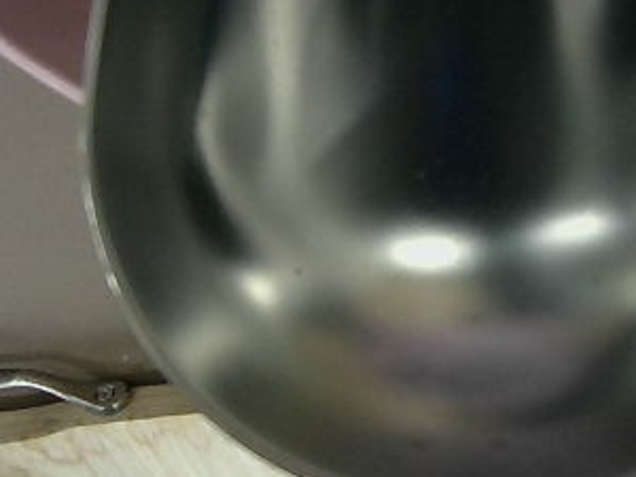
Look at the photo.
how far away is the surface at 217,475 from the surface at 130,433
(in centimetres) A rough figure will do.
4 cm

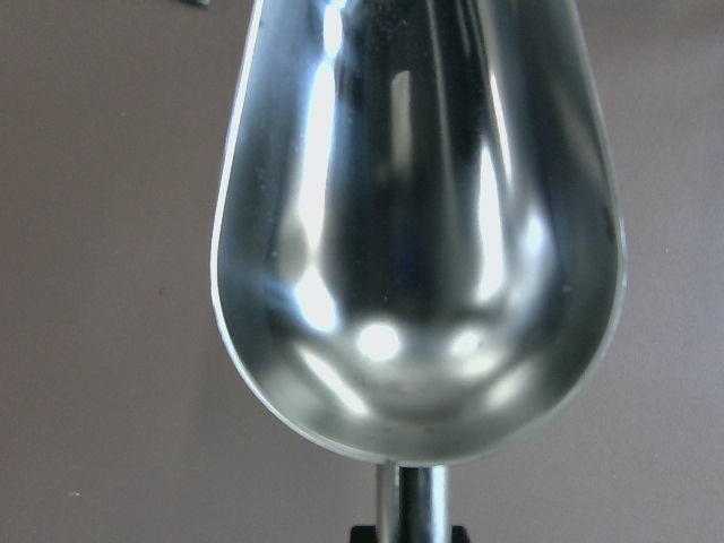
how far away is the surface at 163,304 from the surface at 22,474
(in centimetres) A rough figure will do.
12 cm

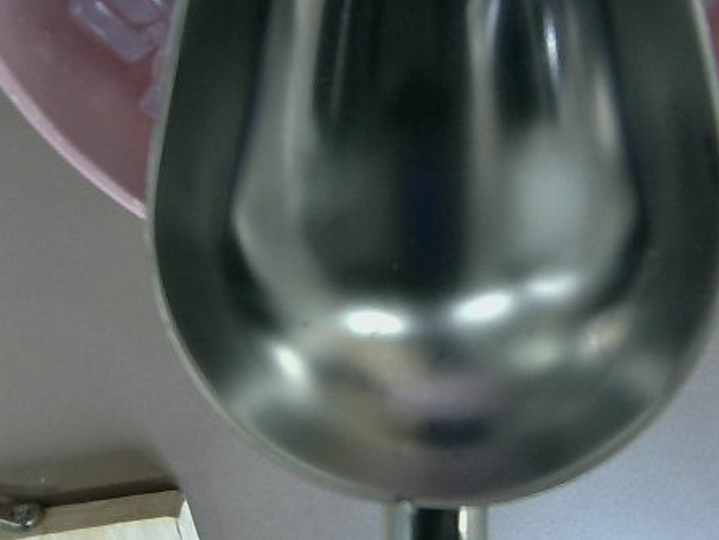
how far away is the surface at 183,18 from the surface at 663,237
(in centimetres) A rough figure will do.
10 cm

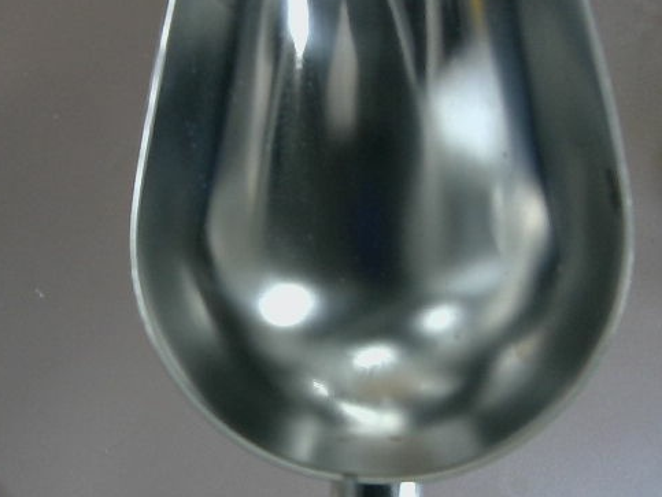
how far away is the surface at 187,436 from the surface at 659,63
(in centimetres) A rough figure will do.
36 cm

